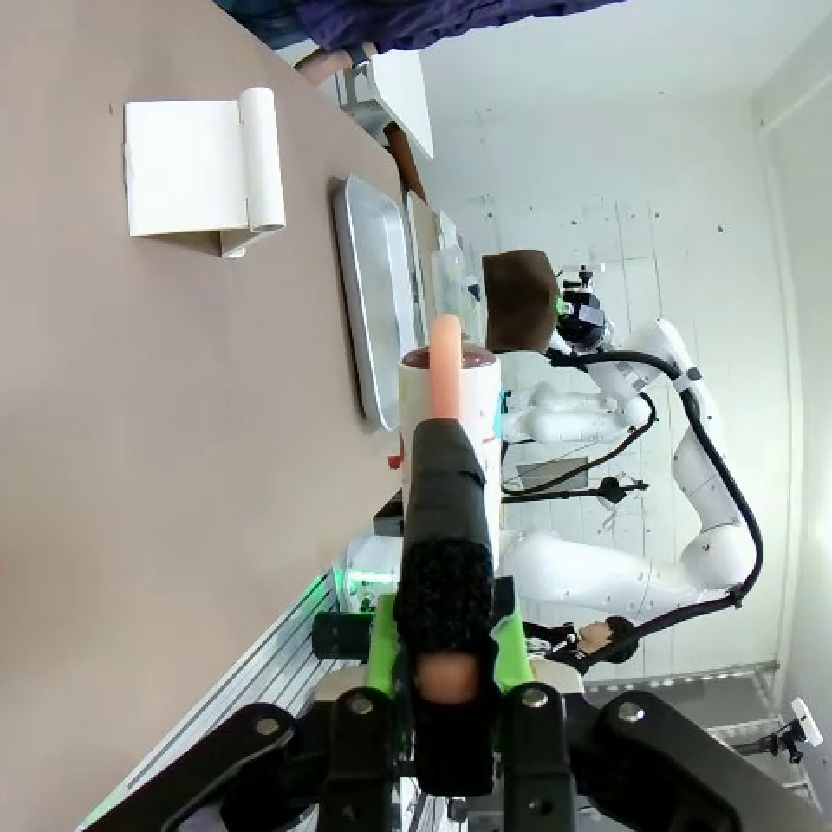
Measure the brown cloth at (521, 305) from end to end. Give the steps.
True size ≈ 15.5 cm
Endpoints: (519, 250), (523, 349)
Size in pixels = sqrt((523 - 519)^2 + (349 - 250)^2) = 99 px
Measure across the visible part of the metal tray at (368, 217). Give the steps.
True size ≈ 38.2 cm
Endpoints: (363, 180), (398, 426)
Size in pixels = sqrt((398 - 363)^2 + (426 - 180)^2) = 248 px
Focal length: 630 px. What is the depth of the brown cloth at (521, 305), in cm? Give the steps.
Distance = focal length * true size / size in pixels = 630 * 15.5 / 99 = 98.6 cm
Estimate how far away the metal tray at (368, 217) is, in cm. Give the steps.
Distance = focal length * true size / size in pixels = 630 * 38.2 / 248 = 97.0 cm
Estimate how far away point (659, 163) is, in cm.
335.8
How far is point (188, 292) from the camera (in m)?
0.464
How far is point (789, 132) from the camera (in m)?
2.742
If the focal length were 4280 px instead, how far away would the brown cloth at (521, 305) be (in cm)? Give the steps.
Distance = focal length * true size / size in pixels = 4280 * 15.5 / 99 = 670.1 cm
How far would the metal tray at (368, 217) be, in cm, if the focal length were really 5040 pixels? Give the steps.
Distance = focal length * true size / size in pixels = 5040 * 38.2 / 248 = 776.3 cm
